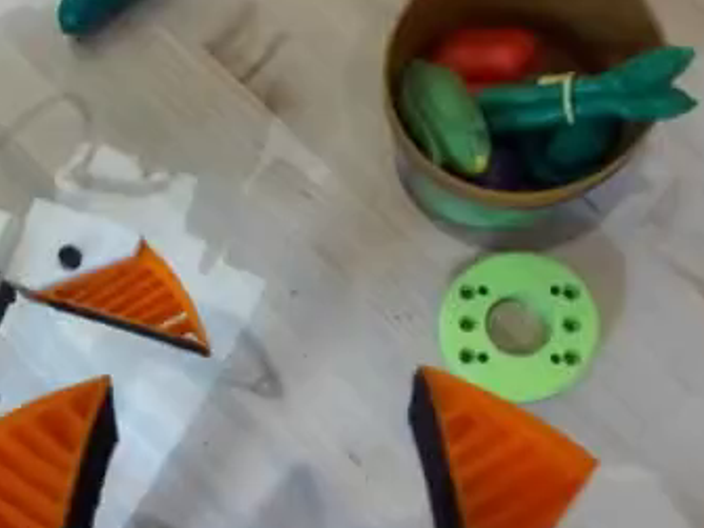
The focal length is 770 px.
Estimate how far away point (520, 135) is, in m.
0.412
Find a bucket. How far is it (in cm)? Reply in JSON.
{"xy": [593, 22], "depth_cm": 41.6}
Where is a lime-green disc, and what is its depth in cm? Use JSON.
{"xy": [522, 278], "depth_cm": 44.9}
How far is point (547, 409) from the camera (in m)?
0.456
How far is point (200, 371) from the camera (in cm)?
49.5
